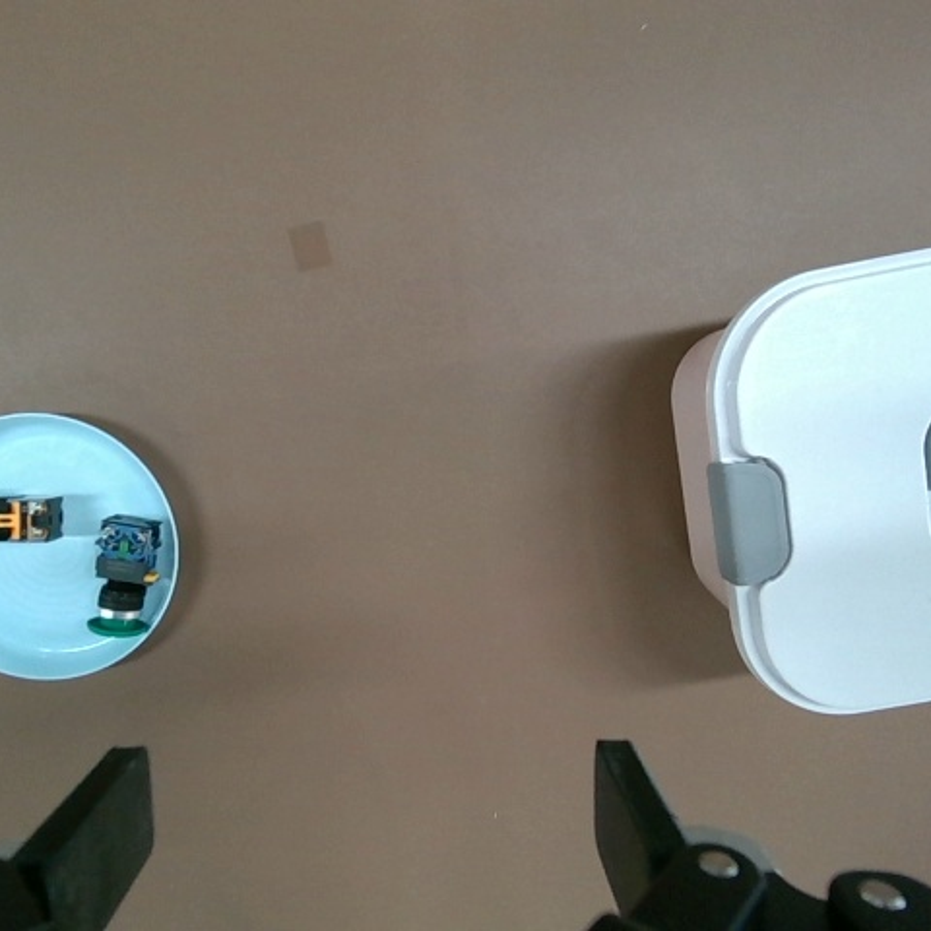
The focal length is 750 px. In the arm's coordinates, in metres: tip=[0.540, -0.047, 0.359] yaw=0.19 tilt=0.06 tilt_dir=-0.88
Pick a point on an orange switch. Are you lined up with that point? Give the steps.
Orange switch: at (2, 520)
Going straight down, the gripper lands at: (396, 489)
Gap right in the picture: about -0.253 m
Gap up in the picture: about -0.006 m
Picture right, in the arm's axes = (cos(yaw), sin(yaw)) = (cos(0.19), sin(0.19)) = (0.982, 0.189)
Picture up, in the arm's axes = (-sin(yaw), cos(yaw)) = (-0.189, 0.982)
Move = gap right * picture right + gap up * picture up = -0.253 * (0.982, 0.189) + (-0.006) * (-0.189, 0.982) = (-0.247, -0.054) m
New position = tip + move = (0.540, -0.047) + (-0.247, -0.054) = (0.293, -0.101) m
Length of the move = sqrt((-0.247)^2 + (-0.054)^2) = 0.253 m
Lined up (within 0.02 m)? 0.253 >= 0.02, so no
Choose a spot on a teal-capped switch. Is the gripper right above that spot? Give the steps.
Teal-capped switch: at (125, 565)
Going straight down, the gripper lands at: (396, 489)
Gap right in the picture: about -0.180 m
Gap up in the picture: about -0.041 m
Picture right, in the arm's axes = (cos(yaw), sin(yaw)) = (cos(0.19), sin(0.19)) = (0.982, 0.189)
Picture up, in the arm's axes = (-sin(yaw), cos(yaw)) = (-0.189, 0.982)
Move = gap right * picture right + gap up * picture up = -0.180 * (0.982, 0.189) + (-0.041) * (-0.189, 0.982) = (-0.169, -0.074) m
New position = tip + move = (0.540, -0.047) + (-0.169, -0.074) = (0.371, -0.121) m
Length of the move = sqrt((-0.169)^2 + (-0.074)^2) = 0.184 m
Lined up (within 0.02 m)? 0.184 >= 0.02, so no
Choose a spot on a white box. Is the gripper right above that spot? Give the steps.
White box: at (885, 505)
Going straight down, the gripper lands at: (396, 489)
Gap right in the picture: about 0.254 m
Gap up in the picture: about 0.009 m (measured in the arm's xy plane; from this camera angle, the point appears below the landing spot)
Picture right, in the arm's axes = (cos(yaw), sin(yaw)) = (cos(0.19), sin(0.19)) = (0.982, 0.189)
Picture up, in the arm's axes = (-sin(yaw), cos(yaw)) = (-0.189, 0.982)
Move = gap right * picture right + gap up * picture up = 0.254 * (0.982, 0.189) + 0.009 * (-0.189, 0.982) = (0.248, 0.057) m
New position = tip + move = (0.540, -0.047) + (0.248, 0.057) = (0.788, 0.010) m
Length of the move = sqrt(0.248^2 + 0.057^2) = 0.254 m
Lined up (within 0.02 m)? 0.254 >= 0.02, so no
